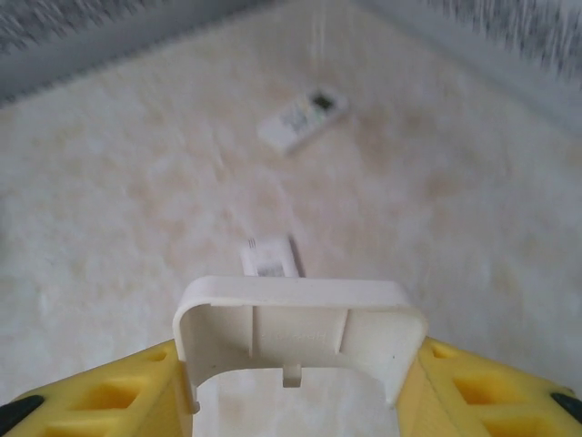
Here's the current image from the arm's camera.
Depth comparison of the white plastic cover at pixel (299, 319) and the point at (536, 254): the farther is the point at (536, 254).
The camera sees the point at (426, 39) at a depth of 23.7 inches.
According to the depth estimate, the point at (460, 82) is 21.2 inches from the camera.
